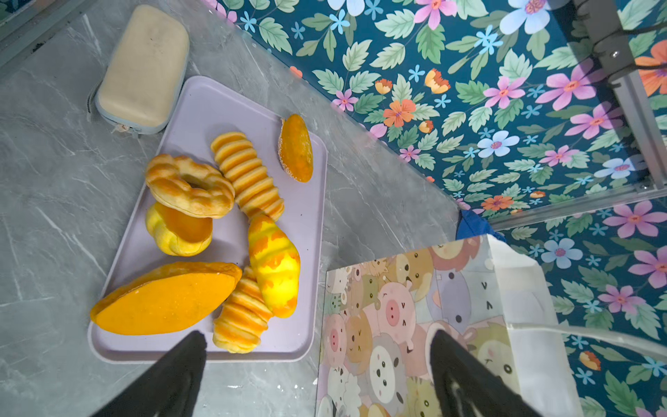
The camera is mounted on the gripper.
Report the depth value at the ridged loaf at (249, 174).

0.340 meters

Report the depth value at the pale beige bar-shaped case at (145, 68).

0.300 meters

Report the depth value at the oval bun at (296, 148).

0.390 meters

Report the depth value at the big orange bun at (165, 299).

0.243 meters

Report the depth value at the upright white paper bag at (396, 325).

0.262 meters

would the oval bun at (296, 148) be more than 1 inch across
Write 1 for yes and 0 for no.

1

